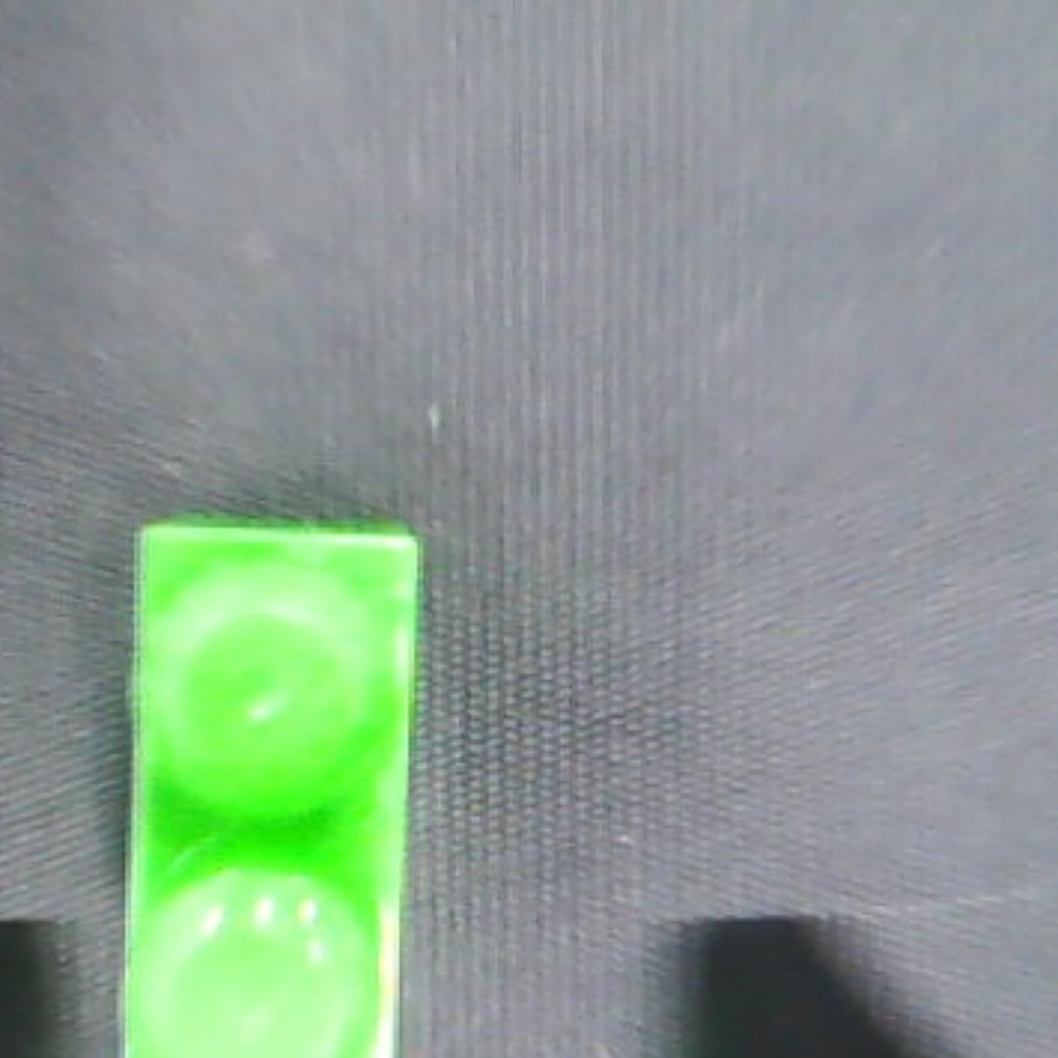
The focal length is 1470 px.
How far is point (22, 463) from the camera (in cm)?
19.7
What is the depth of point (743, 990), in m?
0.098
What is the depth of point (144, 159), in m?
0.191
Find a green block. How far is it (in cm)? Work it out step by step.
Pixel: (275, 660)
Edges: (136, 821), (404, 830)
Size in the image = √((404 − 136)² + (830 − 821)²) = 268 px
Physical size ≈ 3.0 cm
Depth = focal length × physical size / size in the image = 1470 × 3.0 / 268 = 16.5 cm
